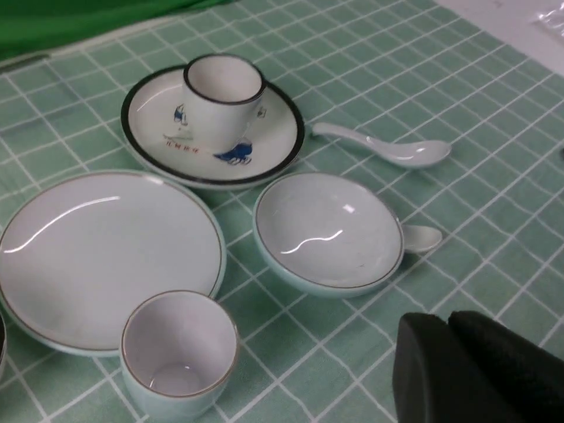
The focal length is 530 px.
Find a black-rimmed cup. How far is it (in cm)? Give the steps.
Location: (224, 81)
Edges: (225, 54), (225, 151)
Size in the image = 151 - 54 = 97 px
Actual size ≈ 9.3 cm
Distance = focal length · actual size / size in the image = 530 · 9.3 / 97 = 50.8 cm
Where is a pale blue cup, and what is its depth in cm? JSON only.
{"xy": [180, 336], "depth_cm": 37.6}
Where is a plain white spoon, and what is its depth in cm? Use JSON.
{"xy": [415, 154], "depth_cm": 56.3}
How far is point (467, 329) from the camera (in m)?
0.10
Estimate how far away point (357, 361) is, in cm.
41.4
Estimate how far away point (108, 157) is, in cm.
52.3
